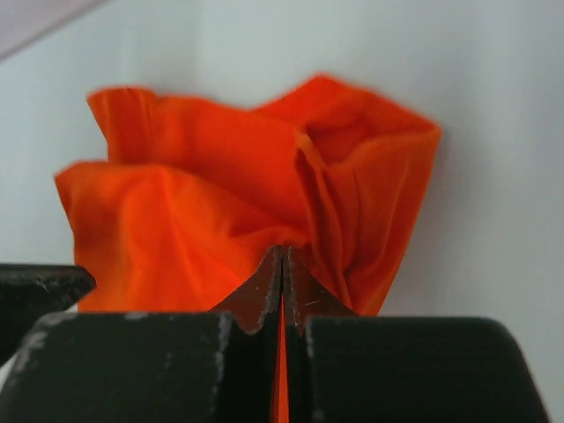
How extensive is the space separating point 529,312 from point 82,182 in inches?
10.14

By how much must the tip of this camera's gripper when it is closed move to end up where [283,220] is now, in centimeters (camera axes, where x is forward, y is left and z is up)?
(5.4, 0.0, 0.9)

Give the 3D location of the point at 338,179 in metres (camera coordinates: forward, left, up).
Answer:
(0.174, -0.027, 0.014)

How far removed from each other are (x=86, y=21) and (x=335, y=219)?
35.9 centimetres

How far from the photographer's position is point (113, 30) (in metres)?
0.338

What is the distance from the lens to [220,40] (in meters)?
0.269

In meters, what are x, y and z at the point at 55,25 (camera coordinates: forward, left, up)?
(0.355, 0.237, 0.186)

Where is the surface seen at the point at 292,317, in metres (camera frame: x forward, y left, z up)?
(0.075, -0.001, -0.024)

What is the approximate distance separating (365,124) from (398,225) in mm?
61

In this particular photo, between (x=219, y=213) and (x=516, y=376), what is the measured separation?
0.179 m

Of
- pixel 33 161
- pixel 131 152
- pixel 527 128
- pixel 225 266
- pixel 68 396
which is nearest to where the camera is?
pixel 68 396

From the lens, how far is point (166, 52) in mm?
298

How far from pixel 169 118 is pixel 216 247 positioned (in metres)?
0.107

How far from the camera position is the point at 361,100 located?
0.196m

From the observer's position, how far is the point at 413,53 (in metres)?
0.194

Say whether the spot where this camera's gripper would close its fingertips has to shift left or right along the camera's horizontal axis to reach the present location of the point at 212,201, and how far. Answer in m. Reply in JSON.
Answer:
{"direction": "left", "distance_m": 0.042}

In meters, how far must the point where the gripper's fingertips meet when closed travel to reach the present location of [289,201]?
0.060

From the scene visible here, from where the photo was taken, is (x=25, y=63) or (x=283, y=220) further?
(x=25, y=63)

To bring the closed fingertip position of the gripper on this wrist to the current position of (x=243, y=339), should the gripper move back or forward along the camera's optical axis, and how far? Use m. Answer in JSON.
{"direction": "back", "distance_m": 0.106}

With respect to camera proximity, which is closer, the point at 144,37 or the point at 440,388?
the point at 440,388

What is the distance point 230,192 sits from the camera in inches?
8.86

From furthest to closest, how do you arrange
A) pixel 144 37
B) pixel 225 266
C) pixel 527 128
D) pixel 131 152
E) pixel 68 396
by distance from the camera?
pixel 144 37, pixel 131 152, pixel 225 266, pixel 527 128, pixel 68 396

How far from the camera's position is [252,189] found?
219mm

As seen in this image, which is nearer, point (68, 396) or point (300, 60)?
point (68, 396)

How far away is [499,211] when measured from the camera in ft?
0.543

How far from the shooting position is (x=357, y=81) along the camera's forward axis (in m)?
0.209

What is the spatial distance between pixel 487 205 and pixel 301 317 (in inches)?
5.36
